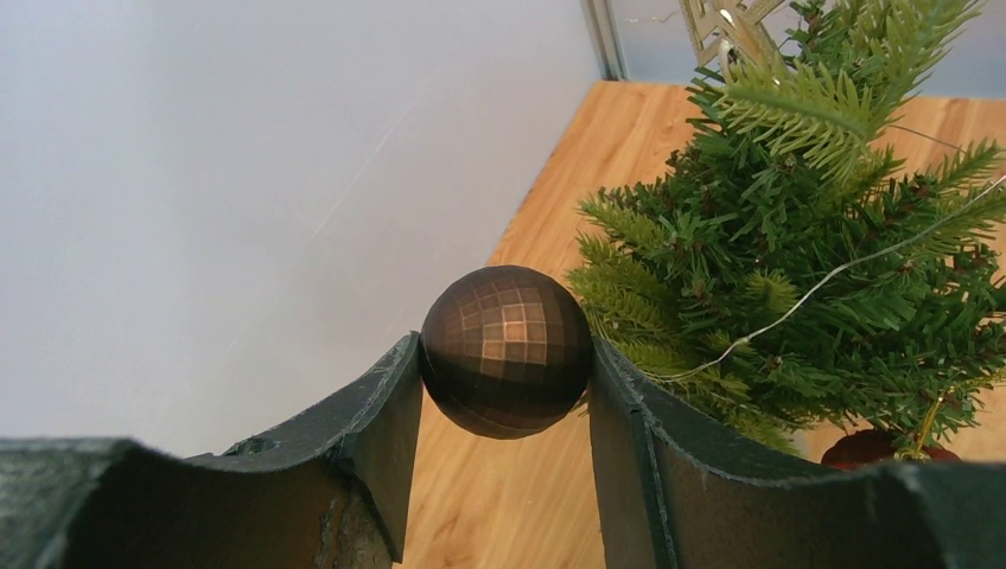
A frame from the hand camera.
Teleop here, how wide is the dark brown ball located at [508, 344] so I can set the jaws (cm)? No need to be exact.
4

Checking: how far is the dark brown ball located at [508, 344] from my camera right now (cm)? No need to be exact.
13

